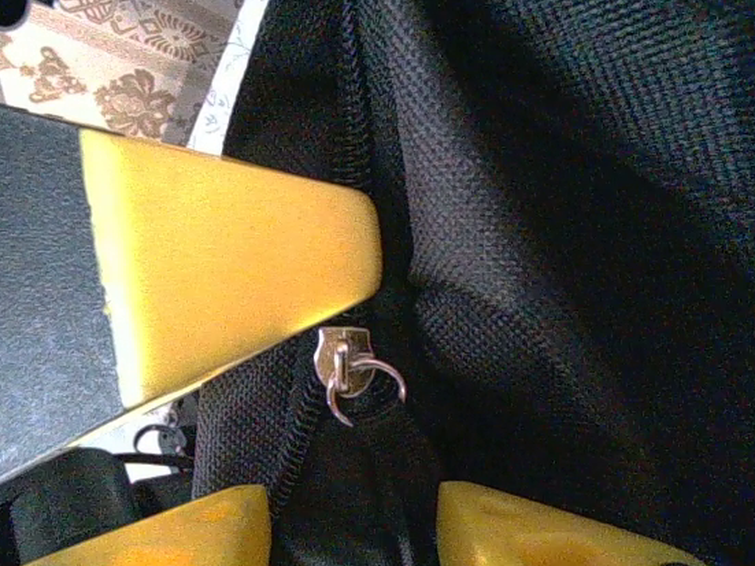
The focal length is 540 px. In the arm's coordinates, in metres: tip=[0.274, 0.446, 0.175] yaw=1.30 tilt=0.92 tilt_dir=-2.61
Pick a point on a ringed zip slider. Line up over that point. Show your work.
Ringed zip slider: at (347, 365)
Where the gripper would land: (353, 507)
Offset right in the picture ≈ 0.010 m
Offset up in the picture ≈ 0.025 m
Picture right, in the arm's axes = (cos(yaw), sin(yaw)) = (cos(1.30), sin(1.30)) = (0.267, 0.964)
Picture up, in the arm's axes = (-sin(yaw), cos(yaw)) = (-0.964, 0.267)
Move = offset right · picture right + offset up · picture up = 0.010 · (0.267, 0.964) + 0.025 · (-0.964, 0.267) = (-0.021, 0.016) m
Target = tip + move = (0.274, 0.446) + (-0.021, 0.016) = (0.253, 0.462) m
Length of the move = √((-0.021)² + 0.016²) = 0.026 m
Lined up already (within 0.02 m)? 0.026 ≥ 0.02, so no
